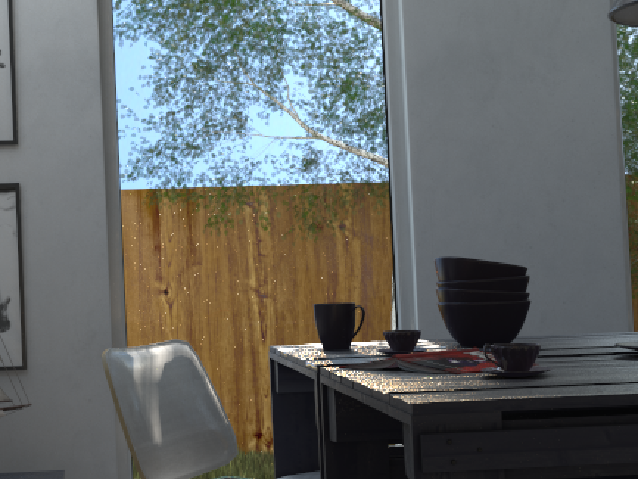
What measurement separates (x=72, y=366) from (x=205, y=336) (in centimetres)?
44

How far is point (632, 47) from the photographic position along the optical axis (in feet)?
14.4

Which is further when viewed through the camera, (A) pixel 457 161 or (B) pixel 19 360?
(A) pixel 457 161

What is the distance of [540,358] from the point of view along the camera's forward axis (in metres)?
2.59

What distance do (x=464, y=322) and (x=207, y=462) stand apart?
2.43 feet

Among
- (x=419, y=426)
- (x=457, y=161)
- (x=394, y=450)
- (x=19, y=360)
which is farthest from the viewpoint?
(x=457, y=161)

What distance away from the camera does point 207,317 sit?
4.15 metres

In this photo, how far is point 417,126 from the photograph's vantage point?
165 inches

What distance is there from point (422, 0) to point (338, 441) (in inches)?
83.6

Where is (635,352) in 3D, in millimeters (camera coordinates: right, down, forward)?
(639, 232, 2695)

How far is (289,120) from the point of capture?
421cm

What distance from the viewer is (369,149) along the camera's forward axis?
4.26 meters

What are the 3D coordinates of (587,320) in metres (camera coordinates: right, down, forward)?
(0.86, 0.26, 4.26)

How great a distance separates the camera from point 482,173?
166 inches

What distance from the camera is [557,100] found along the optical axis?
14.0 feet

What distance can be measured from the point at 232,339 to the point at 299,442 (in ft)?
2.90

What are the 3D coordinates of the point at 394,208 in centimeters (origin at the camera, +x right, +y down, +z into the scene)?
(24, -10, 423)

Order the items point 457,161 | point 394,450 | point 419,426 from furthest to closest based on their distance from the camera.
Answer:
point 457,161 → point 394,450 → point 419,426

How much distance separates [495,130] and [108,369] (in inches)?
71.0

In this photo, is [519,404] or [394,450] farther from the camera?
[394,450]

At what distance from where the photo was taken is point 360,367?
2.46 metres

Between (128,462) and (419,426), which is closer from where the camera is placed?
(419,426)

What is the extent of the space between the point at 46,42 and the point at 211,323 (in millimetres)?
1035
